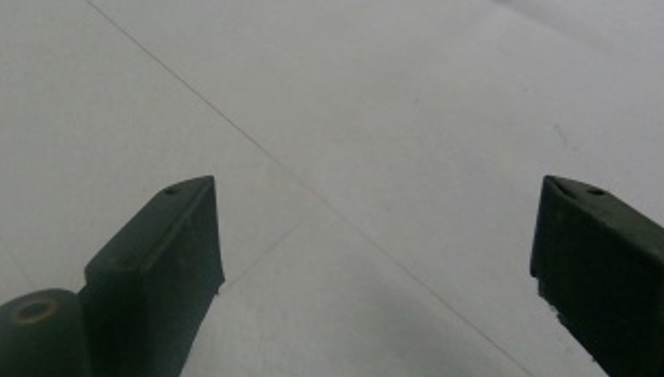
How far into the scene is the spot at (468,87), counting from the camera? [cm]
Answer: 20.2 cm, roughly.
Is the spot at (509,35) further back in the scene than the spot at (221,343)? Answer yes or no.
Answer: Yes.
Tell me the distance from the camera to the spot at (308,146). [cm]
Answer: That's 18.9 cm.
What's the distance to the spot at (210,118) from the camera position? [cm]
Answer: It's about 19.8 cm away.
how far the spot at (509,35) from the spot at (130,180)
[cm]
Answer: Looks like 17.8 cm.
